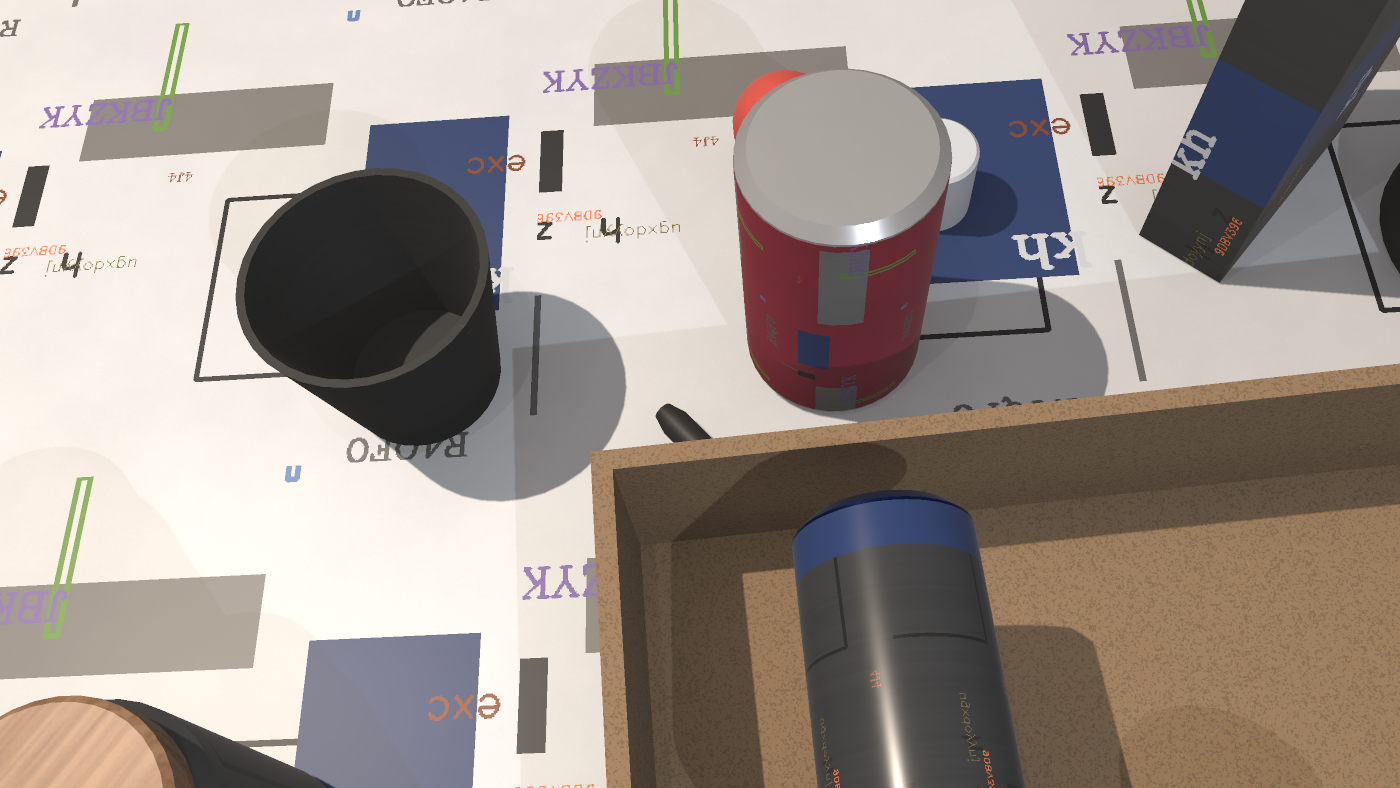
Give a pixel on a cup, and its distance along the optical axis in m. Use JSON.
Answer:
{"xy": [377, 303], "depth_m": 0.475}

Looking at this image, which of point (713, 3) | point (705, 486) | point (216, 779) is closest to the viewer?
point (216, 779)

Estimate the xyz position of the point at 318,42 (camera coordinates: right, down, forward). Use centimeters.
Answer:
(-17.7, -16.3, 56.0)

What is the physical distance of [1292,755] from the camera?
1.275ft

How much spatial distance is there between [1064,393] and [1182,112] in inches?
5.70

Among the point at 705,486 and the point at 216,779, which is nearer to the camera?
the point at 216,779

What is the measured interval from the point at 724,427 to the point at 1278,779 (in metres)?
0.220

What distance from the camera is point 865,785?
296mm

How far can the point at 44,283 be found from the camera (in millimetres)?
511

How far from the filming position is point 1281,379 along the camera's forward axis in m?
0.369

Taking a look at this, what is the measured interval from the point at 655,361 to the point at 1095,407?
0.570ft

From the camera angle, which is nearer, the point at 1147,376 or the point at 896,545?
the point at 896,545

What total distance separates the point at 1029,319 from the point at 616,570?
0.206m

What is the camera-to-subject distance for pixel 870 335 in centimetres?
40.3

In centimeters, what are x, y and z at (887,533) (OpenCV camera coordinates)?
(5.0, 3.8, 32.4)

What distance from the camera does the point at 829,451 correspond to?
37.4 cm

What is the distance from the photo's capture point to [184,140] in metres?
0.540

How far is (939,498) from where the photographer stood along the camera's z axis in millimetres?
335
